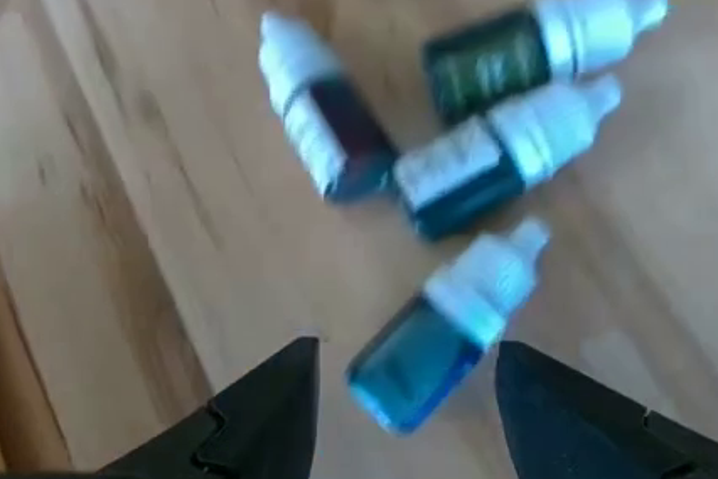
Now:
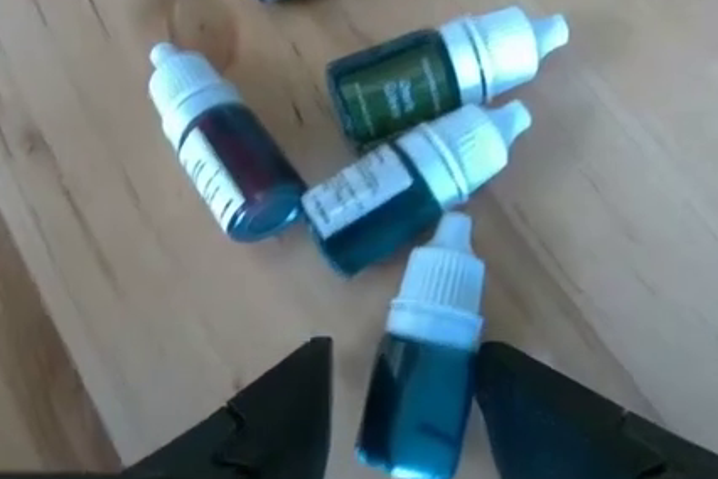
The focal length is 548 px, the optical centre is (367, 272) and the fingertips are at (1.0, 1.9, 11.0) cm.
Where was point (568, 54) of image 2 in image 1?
[664, 28]
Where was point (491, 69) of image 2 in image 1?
[584, 49]
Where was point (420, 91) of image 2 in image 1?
[511, 68]
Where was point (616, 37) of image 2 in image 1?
[717, 10]
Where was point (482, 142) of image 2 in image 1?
[570, 121]
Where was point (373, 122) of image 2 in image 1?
[463, 96]
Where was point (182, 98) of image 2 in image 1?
[289, 66]
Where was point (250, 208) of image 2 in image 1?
[345, 172]
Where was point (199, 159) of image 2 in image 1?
[302, 124]
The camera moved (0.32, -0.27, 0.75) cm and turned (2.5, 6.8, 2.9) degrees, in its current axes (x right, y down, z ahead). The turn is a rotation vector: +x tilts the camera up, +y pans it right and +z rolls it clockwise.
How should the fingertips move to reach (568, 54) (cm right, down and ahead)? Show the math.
Same point in image 1: (664, 28)
Lens distortion: small
Without the rotation = (664, 28) rotated by (-2.5, -6.8, -2.9) degrees = (569, 56)
Disparity in y = 56 - 54 = 2 px, too small to triangulate
Estimated depth: about 10.8 cm
Right of the camera = (x - centre x) * depth / focal length = (568 - 367) * 10.8 / 548 = 4.0 cm
Down from the camera = (y - centre y) * depth / focal length = (54 - 272) * 10.8 / 548 = -4.3 cm
Offset = (right, down, depth) - fingertips = (4.0, -4.3, 10.8) - (1.0, 1.9, 11.0) = (3.0, -6.2, -0.2) cm
If I closed now, would that point be between the fingertips? no
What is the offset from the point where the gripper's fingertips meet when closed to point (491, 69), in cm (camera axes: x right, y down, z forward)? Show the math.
Same point in image 1: (584, 49)
Lens distortion: small
Without the rotation = (584, 49) rotated by (-2.5, -6.8, -2.9) degrees = (499, 76)
Disparity in x = 499 - 491 = 8 px, too small to triangulate
Estimated depth: about 9.8 cm
Right of the camera = (x - centre x) * depth / focal length = (491 - 367) * 9.8 / 548 = 2.2 cm
Down from the camera = (y - centre y) * depth / focal length = (69 - 272) * 9.8 / 548 = -3.6 cm
Offset = (right, down, depth) - fingertips = (2.2, -3.6, 9.8) - (1.0, 1.9, 11.0) = (1.2, -5.5, -1.2) cm
If I closed now, would that point be between the fingertips? no
